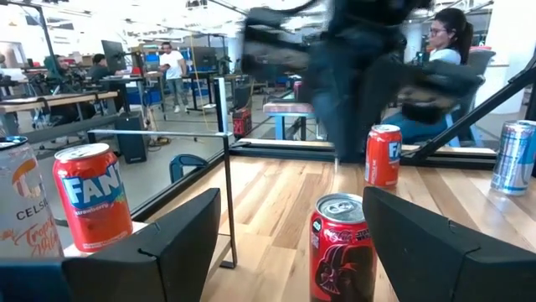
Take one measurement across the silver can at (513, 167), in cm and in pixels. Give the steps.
Physical span ≈ 13.8 cm
Edges: (508, 194), (523, 120)
Span in the image = √((523 − 508)² + (194 − 120)²) = 76 px
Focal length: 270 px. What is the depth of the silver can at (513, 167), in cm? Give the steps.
Distance from the camera = focal length × physical span / span in the image = 270 × 13.8 / 76 = 49.0 cm
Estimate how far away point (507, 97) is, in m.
0.567
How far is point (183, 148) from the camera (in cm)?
380.3
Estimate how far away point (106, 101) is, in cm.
361.3
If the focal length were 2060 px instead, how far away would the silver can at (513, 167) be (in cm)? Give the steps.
Distance from the camera = focal length × physical span / span in the image = 2060 × 13.8 / 76 = 374.1 cm
